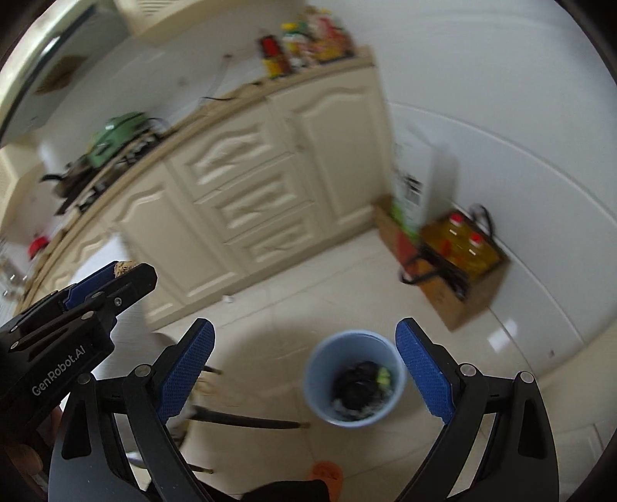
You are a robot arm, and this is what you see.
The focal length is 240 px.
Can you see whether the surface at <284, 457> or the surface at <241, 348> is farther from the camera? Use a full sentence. Depth comparison of the surface at <284, 457> and the surface at <241, 348>: the farther is the surface at <241, 348>.
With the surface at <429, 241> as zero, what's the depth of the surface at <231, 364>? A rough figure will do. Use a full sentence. With the surface at <429, 241> set to zero depth, the surface at <231, 364> sits at 21cm.
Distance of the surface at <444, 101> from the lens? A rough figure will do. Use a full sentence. The depth at the surface at <444, 101> is 44cm.
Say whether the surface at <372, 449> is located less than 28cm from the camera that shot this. no
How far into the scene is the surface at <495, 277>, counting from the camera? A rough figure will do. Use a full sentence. Measured from the camera, the surface at <495, 277> is 49cm away.
